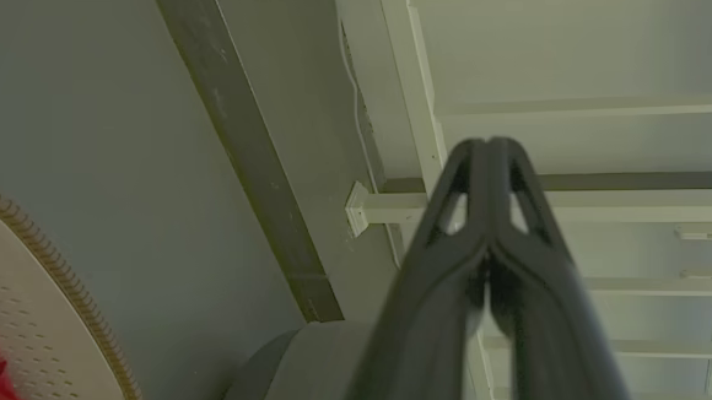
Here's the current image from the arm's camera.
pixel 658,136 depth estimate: 40.2 inches
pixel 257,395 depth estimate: 30.1 inches
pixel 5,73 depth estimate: 21.5 inches
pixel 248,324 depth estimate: 35.7 inches
